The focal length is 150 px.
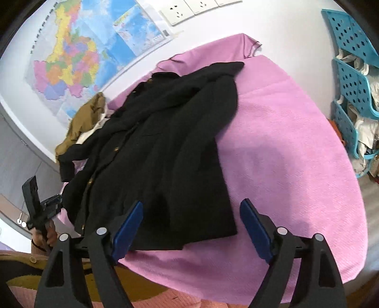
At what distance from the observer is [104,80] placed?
0.510 metres

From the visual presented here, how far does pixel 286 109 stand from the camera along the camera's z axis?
14.6 centimetres

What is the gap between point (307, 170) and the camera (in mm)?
99

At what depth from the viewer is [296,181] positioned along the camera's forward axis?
0.101m

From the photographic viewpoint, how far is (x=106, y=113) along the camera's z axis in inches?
21.19

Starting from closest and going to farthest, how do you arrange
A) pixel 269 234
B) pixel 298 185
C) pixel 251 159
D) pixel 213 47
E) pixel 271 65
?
1. pixel 269 234
2. pixel 298 185
3. pixel 251 159
4. pixel 271 65
5. pixel 213 47

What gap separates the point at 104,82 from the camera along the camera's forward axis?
51.9cm

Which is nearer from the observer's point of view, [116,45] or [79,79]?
[116,45]

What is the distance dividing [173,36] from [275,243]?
0.577 meters

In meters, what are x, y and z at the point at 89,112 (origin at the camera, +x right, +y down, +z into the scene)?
(-0.387, -0.189, 0.445)

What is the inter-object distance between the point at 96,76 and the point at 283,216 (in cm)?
77.5

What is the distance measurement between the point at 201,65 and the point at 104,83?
444mm

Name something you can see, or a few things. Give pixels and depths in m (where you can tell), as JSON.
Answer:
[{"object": "pink sheet", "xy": [296, 166], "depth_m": 0.107}, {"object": "black coat", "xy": [166, 142]}, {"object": "brown garment", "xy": [85, 118], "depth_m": 0.446}, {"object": "wall map", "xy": [83, 52]}]

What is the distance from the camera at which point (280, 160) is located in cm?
11.9

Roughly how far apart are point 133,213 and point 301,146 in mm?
158

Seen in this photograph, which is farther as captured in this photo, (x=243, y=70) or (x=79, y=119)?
(x=79, y=119)

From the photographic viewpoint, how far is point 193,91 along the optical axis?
0.798ft

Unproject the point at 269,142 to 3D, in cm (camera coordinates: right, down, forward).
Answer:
(8.2, -1.9, 13.5)
